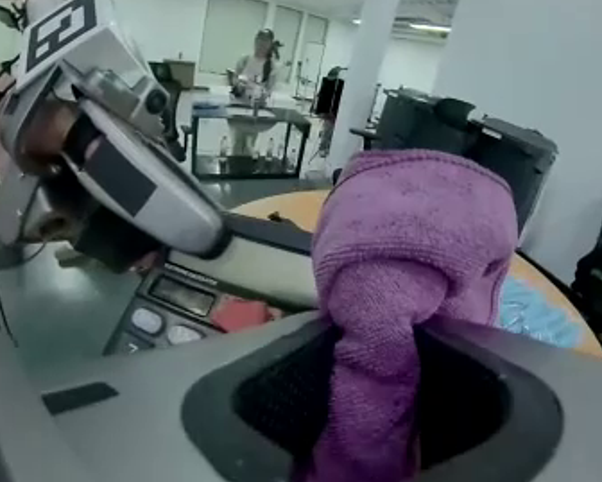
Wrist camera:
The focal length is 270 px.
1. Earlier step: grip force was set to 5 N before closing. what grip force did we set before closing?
It was set to 5 N.
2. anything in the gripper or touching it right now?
A purple cloth is at the gripper.
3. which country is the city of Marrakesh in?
Marrakesh is in Morocco.
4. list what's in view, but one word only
Cloth
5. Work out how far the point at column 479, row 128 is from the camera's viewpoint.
121.9 centimeters
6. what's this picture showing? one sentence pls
A wrist or gripper camera view of a purple cloth up close, with a round table, a device with buttons and a person at a workbench in the background.
